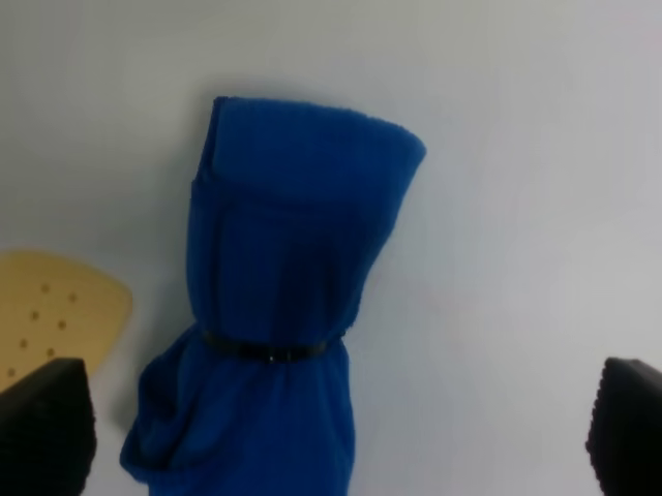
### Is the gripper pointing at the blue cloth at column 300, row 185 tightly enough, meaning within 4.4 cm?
yes

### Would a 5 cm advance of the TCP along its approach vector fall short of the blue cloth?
yes

